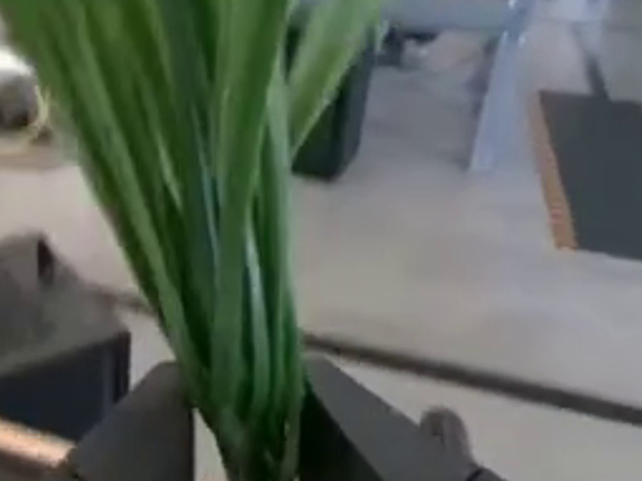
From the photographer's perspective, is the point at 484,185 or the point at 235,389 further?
the point at 484,185

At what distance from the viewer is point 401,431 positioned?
85 millimetres

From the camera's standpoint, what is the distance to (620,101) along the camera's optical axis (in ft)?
12.70

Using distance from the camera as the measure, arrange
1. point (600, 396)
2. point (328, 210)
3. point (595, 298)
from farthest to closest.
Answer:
point (328, 210) > point (595, 298) > point (600, 396)

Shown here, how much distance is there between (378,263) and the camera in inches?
91.27

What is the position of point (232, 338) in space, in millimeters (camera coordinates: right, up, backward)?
(-10, -11, -92)

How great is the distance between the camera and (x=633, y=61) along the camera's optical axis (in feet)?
14.63

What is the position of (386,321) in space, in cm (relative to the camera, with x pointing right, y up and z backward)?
(15.1, -19.9, -206.5)

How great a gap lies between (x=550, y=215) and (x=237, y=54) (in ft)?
9.00

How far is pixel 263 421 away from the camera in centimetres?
9.8

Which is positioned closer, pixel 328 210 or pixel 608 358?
pixel 608 358

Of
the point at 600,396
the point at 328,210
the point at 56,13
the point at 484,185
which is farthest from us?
the point at 484,185

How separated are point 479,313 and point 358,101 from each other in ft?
2.94

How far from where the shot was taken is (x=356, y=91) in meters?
2.67

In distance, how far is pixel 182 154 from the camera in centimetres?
8.7

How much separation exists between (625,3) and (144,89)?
598.4cm

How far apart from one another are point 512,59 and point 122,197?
2947 millimetres

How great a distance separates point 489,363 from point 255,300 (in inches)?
76.18

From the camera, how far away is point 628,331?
218.3 centimetres

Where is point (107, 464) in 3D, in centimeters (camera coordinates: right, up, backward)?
(-1.9, -2.0, -7.1)

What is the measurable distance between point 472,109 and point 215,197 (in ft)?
10.70

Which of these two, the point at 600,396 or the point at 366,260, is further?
the point at 366,260

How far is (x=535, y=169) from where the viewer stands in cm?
305.8
